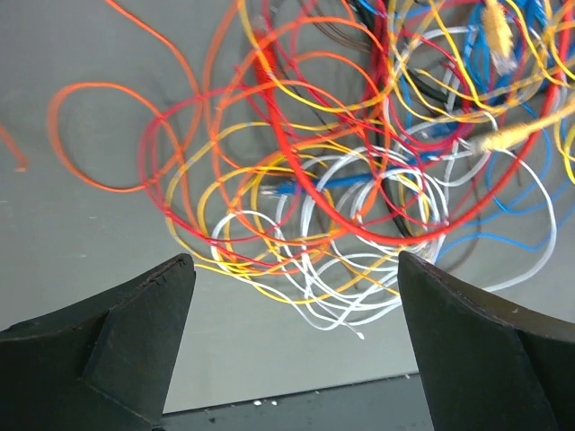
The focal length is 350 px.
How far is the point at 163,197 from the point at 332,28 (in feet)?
0.521

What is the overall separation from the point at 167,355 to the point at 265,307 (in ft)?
0.551

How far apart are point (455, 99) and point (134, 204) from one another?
242 mm

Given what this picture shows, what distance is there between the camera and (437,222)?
28.3cm

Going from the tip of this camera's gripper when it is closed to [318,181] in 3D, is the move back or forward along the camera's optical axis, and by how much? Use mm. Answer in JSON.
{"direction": "forward", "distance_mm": 102}

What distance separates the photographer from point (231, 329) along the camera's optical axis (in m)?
0.284

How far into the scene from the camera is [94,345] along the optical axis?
77 mm

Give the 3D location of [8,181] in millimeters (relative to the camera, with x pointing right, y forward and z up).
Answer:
(-175, 214, 21)

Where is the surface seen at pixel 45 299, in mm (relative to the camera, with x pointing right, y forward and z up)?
(-172, 241, -58)

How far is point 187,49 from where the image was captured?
0.702ft

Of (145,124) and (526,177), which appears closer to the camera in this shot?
(145,124)

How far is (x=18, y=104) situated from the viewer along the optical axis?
0.665ft

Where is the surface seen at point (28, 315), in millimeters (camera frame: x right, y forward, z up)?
(-184, 242, -69)

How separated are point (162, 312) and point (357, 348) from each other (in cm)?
24.7

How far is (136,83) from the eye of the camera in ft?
0.700

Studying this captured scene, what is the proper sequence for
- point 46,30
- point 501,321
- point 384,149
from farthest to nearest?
1. point 384,149
2. point 46,30
3. point 501,321

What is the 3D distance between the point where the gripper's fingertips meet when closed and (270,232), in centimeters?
11.6

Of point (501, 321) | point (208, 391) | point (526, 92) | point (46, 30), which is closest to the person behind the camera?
point (501, 321)

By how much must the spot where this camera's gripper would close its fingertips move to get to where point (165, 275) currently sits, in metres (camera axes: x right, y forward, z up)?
(-0.043, -0.031, -0.001)

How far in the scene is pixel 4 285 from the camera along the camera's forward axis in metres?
0.232

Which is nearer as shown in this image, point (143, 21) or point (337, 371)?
point (143, 21)

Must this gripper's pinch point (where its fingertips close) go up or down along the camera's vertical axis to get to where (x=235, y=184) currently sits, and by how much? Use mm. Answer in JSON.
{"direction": "up", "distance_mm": 41}

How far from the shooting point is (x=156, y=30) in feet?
0.680

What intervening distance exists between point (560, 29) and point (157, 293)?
327 mm

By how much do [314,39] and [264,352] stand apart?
0.804 ft

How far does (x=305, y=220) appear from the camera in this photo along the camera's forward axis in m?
0.260

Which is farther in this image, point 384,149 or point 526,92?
point 526,92
